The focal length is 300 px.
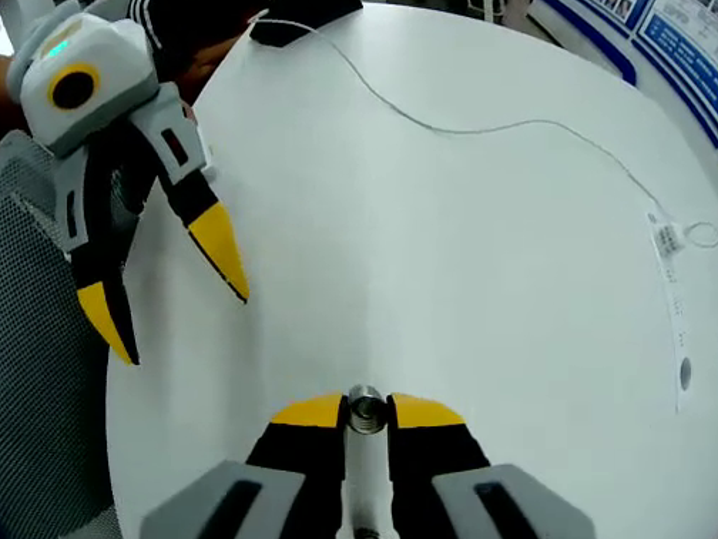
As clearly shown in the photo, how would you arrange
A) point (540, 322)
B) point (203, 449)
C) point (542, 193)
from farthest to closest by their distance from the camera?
point (542, 193)
point (540, 322)
point (203, 449)

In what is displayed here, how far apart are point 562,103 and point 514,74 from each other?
3.29 inches

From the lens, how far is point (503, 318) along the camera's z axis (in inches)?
7.91

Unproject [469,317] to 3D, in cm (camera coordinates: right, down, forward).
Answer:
(7.8, 3.4, 20.1)

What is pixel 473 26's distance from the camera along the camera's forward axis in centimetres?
40.1

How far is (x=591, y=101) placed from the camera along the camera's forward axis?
1.117 ft

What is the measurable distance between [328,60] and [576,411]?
1.493 feet

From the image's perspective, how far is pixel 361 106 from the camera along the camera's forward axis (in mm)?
276

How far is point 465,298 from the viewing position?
8.10 inches

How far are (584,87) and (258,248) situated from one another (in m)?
0.600

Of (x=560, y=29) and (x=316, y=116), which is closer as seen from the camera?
(x=316, y=116)

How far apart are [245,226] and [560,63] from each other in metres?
0.628

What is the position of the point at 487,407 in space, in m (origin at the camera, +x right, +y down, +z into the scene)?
(0.087, 0.095, 0.177)

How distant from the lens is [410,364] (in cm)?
18.8

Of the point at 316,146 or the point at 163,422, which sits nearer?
the point at 163,422

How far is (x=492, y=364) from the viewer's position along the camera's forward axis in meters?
0.189

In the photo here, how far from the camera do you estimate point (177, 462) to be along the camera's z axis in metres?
0.150

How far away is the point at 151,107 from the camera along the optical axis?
0.120 meters

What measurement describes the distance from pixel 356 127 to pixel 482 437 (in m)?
0.279

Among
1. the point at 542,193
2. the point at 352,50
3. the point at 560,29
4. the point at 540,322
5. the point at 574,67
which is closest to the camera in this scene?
the point at 540,322

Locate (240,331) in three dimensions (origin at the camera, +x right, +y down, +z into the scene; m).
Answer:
(-0.080, 0.042, 0.190)

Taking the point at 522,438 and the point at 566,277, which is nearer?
the point at 522,438

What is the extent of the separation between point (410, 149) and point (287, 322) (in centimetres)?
18.4
